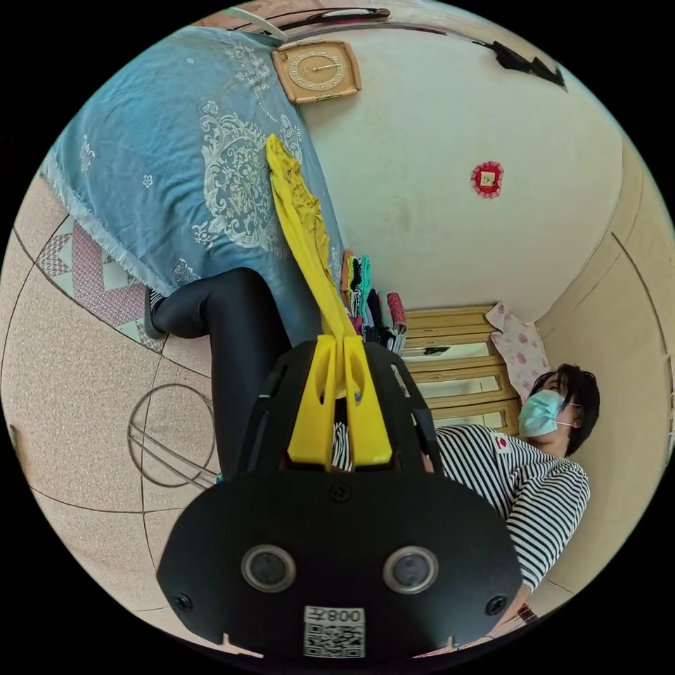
The range from the camera to the spot at [397, 329] is 1.87 metres.
The spot at [500, 378] is more remote from the camera than the spot at [237, 274] by 1.49 metres.
The depth of the spot at [441, 306] exceeds that of the spot at [168, 285] by 2.03 metres.
The spot at [499, 337] sits 2.03 metres from the camera.
Measured from the camera, the spot at [447, 414] is 1.94 metres away.
The real-world distance between the spot at [447, 414] and the spot at [499, 337] is approximately 1.21 metres.
